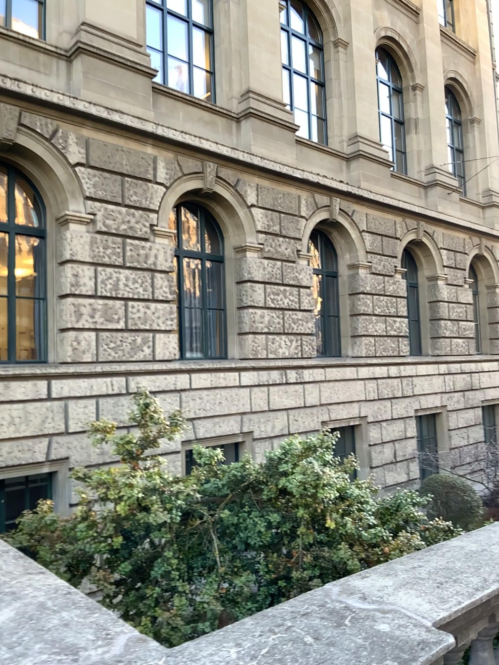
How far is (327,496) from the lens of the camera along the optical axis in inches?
110

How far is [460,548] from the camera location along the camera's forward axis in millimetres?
1880

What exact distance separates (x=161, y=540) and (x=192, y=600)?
305 mm

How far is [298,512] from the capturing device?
2783 millimetres

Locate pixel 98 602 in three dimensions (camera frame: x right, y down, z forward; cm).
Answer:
(-73, 136, 271)

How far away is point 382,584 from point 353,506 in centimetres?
137

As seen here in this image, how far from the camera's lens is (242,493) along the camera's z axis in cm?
308

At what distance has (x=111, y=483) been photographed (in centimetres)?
259

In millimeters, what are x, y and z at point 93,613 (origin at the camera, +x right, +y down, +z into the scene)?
(-391, 726, 1399)

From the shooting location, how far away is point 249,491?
10.2 ft

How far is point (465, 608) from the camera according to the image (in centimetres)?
147

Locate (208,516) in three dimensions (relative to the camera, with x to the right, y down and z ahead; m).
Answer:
(-0.21, 0.99, 2.88)

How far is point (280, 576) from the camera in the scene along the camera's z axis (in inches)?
111

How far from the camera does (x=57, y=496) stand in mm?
3420
